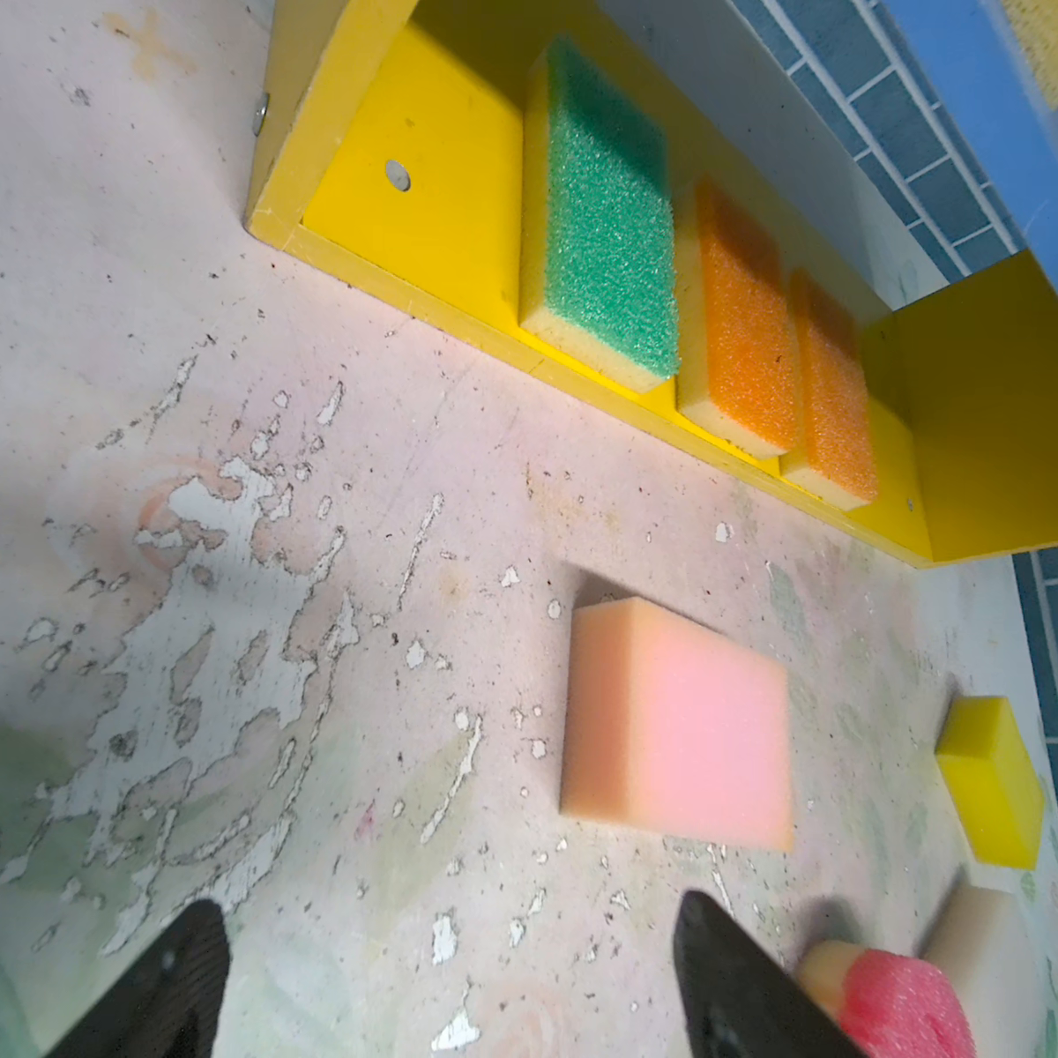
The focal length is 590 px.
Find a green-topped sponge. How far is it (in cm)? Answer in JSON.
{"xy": [599, 306], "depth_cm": 21.8}
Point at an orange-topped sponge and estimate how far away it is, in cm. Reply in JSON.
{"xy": [734, 310], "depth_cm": 27.9}
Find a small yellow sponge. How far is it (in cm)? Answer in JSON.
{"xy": [993, 784], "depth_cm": 39.2}
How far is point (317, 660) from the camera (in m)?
0.169
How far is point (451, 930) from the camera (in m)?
0.178
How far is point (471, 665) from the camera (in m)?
0.199
